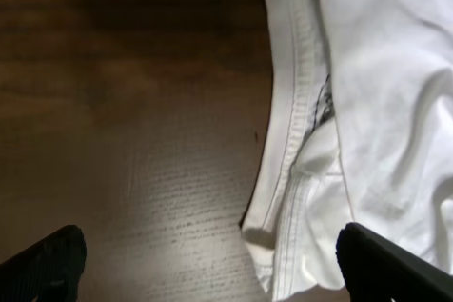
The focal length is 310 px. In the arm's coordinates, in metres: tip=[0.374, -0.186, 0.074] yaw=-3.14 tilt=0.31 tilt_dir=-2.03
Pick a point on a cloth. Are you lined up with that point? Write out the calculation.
Cloth: at (393, 27)
Spot straight below the gripper: (189, 164)
Error right in the image ≈ 0.108 m
Error up in the image ≈ 0.077 m
Image right, in the arm's axes = (cos(yaw), sin(yaw)) = (cos(-3.14), sin(-3.14)) = (-1.000, -0.002)
Image up, in the arm's axes = (-sin(yaw), cos(yaw)) = (0.002, -1.000)
Move = error right × image right + error up × image up = 0.108 × (-1.000, -0.002) + 0.077 × (0.002, -1.000) = (-0.108, -0.077) m
Goal = tip + move = (0.374, -0.186) + (-0.108, -0.077) = (0.266, -0.263) m
Distance to move = √((-0.108)² + (-0.077)²) = 0.133 m
Lined up (within 0.02 m)? 0.133 ≥ 0.02, so no
